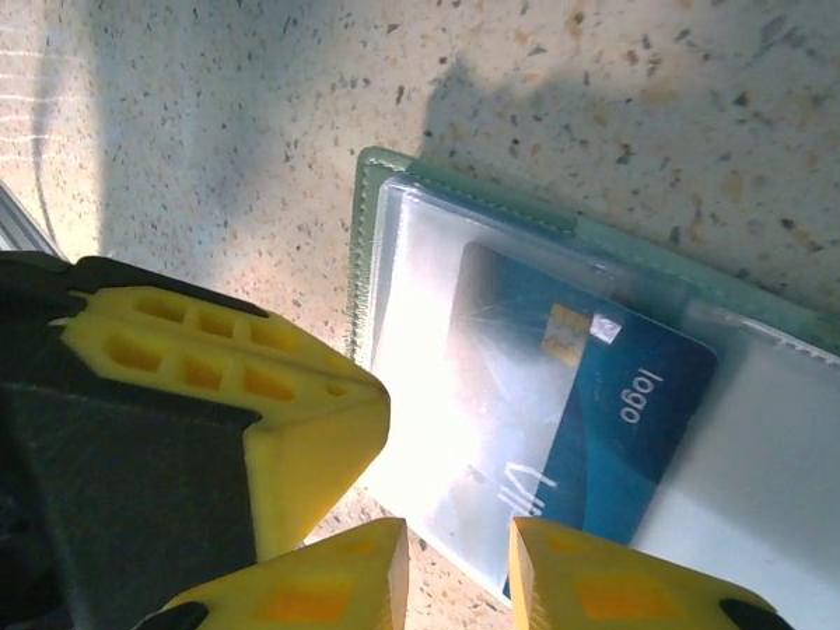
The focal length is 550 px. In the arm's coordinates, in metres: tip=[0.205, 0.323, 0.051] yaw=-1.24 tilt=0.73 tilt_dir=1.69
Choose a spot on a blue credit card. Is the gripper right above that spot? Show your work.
Blue credit card: pixel (583, 391)
Going straight down, the gripper lands at: (559, 466)
Gap right in the picture ≈ 0.005 m
Gap up in the picture ≈ 0.020 m
Picture right, in the arm's axes = (cos(yaw), sin(yaw)) = (cos(-1.24), sin(-1.24)) = (0.325, -0.946)
Picture up, in the arm's axes = (-sin(yaw), cos(yaw)) = (0.946, 0.325)
Move = gap right · picture right + gap up · picture up = 0.005 · (0.325, -0.946) + 0.020 · (0.946, 0.325) = (0.021, 0.002) m
Target = tip + move = (0.205, 0.323) + (0.021, 0.002) = (0.226, 0.325) m
Distance to move = √(0.021² + 0.002²) = 0.021 m
Lined up (within 0.02 m)? 0.021 ≥ 0.02, so no
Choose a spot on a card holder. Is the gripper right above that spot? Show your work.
Card holder: pixel (773, 503)
Going straight down, the gripper lands at: (559, 466)
Gap right in the picture ≈ 0.040 m
Gap up in the picture ≈ 0.008 m (as if seen from straight overhead; perspective puts the point's pixel below the landing spot)
Picture right, in the arm's axes = (cos(yaw), sin(yaw)) = (cos(-1.24), sin(-1.24)) = (0.325, -0.946)
Picture up, in the arm's axes = (-sin(yaw), cos(yaw)) = (0.946, 0.325)
Move = gap right · picture right + gap up · picture up = 0.040 · (0.325, -0.946) + 0.008 · (0.946, 0.325) = (0.021, -0.035) m
Target = tip + move = (0.205, 0.323) + (0.021, -0.035) = (0.226, 0.288) m
Distance to move = √(0.021² + (-0.035)²) = 0.041 m
Lined up (within 0.02 m)? 0.041 ≥ 0.02, so no
